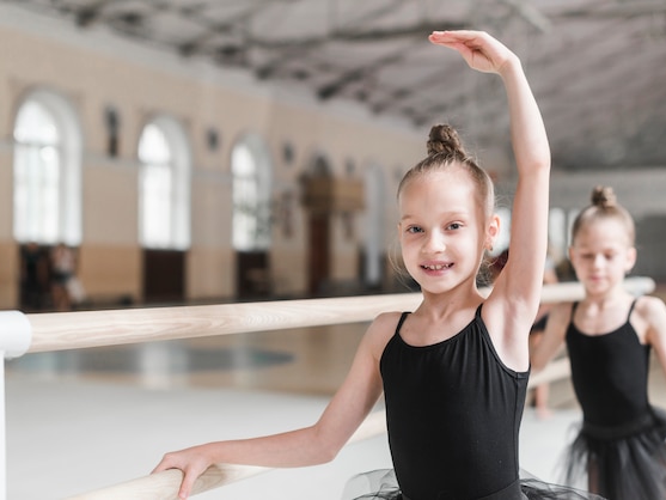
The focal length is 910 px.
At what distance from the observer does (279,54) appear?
759 inches

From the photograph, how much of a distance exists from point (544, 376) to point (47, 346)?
2.91 metres

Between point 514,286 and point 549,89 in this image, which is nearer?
point 514,286

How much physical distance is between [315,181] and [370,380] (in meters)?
19.9

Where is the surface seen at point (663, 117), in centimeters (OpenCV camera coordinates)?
(868, -347, 2392)

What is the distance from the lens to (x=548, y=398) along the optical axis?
608 centimetres

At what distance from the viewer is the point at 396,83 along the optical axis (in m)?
22.4

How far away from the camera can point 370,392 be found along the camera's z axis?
5.36 feet

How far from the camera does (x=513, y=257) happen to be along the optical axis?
1.51 m

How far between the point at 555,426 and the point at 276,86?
16501 millimetres

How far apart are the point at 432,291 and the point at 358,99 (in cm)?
2231

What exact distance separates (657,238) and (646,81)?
13.0 feet

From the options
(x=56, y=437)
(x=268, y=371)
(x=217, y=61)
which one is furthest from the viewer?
(x=217, y=61)

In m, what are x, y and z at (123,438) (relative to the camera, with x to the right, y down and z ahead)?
(-1.06, 0.95, 4.61)

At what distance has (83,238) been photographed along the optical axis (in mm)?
15256

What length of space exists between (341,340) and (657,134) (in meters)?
15.6

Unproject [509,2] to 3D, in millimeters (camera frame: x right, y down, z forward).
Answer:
(2848, -3973, 14647)

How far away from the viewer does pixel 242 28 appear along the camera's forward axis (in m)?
17.3

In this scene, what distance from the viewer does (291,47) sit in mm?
18159

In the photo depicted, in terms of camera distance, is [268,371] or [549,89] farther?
[549,89]

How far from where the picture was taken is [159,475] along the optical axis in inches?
54.0

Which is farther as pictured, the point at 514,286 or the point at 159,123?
the point at 159,123

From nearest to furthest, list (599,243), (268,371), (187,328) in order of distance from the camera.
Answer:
(187,328) → (599,243) → (268,371)
